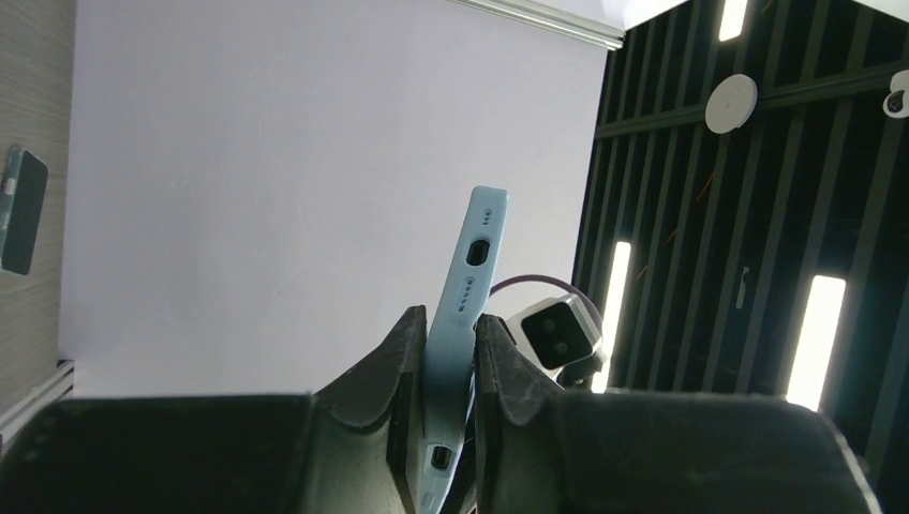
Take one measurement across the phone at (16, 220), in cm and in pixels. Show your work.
Actual span: about 14.5 cm
Endpoints: (7, 269), (29, 152)
Apparent span = sqrt((29 - 7)^2 + (269 - 152)^2) = 119 px
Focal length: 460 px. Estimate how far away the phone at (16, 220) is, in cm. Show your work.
Depth = focal length * actual span / apparent span = 460 * 14.5 / 119 = 56.1 cm
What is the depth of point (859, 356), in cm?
149.4
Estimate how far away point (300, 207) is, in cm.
82.4
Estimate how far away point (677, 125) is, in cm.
228.6
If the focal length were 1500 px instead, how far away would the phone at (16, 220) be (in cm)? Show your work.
Depth = focal length * actual span / apparent span = 1500 * 14.5 / 119 = 182.8 cm
